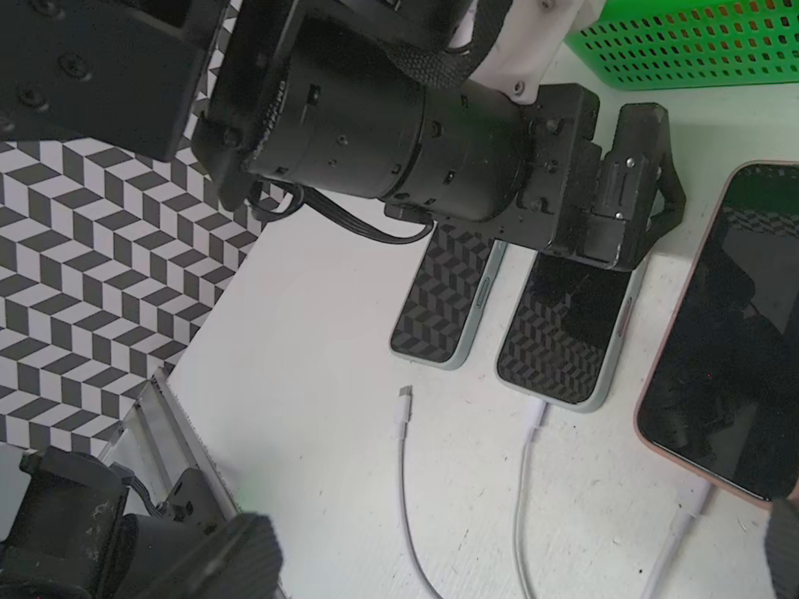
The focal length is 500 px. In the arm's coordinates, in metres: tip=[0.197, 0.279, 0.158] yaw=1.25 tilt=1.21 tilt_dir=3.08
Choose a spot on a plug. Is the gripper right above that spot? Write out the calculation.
Plug: at (537, 414)
Spot straight below the gripper: (702, 593)
Error right in the image ≈ -0.063 m
Error up in the image ≈ 0.077 m
Image right, in the arm's axes = (cos(yaw), sin(yaw)) = (cos(1.25), sin(1.25)) = (0.315, 0.949)
Image up, in the arm's axes = (-sin(yaw), cos(yaw)) = (-0.949, 0.315)
Move = error right × image right + error up × image up = -0.063 × (0.315, 0.949) + 0.077 × (-0.949, 0.315) = (-0.093, -0.036) m
Target = tip + move = (0.197, 0.279) + (-0.093, -0.036) = (0.104, 0.243) m
Distance to move = √((-0.093)² + (-0.036)²) = 0.100 m
Lined up (within 0.02 m)? 0.100 ≥ 0.02, so no
